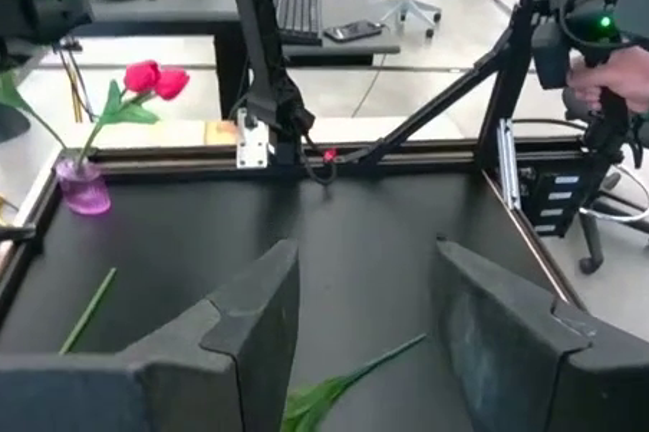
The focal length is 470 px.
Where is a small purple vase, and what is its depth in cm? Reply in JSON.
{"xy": [83, 188], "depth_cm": 68.1}
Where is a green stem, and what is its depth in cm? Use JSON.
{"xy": [109, 279], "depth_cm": 60.6}
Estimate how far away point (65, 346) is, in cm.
52.9
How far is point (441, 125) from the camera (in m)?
0.931
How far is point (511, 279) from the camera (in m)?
0.083
